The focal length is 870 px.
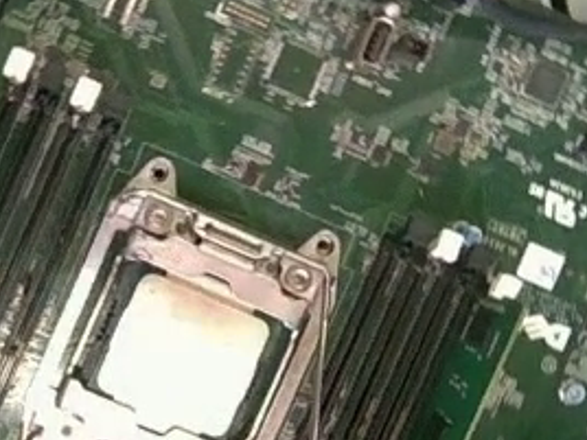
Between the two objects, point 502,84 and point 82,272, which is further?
point 502,84

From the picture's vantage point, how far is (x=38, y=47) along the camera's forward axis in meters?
0.254

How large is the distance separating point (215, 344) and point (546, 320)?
10.8 centimetres

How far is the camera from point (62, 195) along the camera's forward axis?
258 mm

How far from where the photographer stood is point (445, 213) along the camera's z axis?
0.932ft

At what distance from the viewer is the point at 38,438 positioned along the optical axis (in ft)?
0.859

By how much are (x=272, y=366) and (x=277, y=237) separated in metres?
0.040

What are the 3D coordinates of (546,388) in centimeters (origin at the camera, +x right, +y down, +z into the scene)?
(8.0, 5.4, 29.5)

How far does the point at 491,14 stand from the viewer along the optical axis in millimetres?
265

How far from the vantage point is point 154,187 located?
26.3 centimetres

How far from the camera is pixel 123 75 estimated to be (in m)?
0.260

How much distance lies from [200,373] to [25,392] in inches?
2.15

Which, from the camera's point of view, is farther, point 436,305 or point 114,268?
point 436,305

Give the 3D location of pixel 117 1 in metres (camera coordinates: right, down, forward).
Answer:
(-0.054, -0.067, 0.258)

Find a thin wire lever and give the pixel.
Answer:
(316, 423)

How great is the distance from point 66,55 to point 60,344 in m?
0.089

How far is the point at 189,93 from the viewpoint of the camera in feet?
0.869

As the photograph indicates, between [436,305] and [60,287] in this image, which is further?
[436,305]
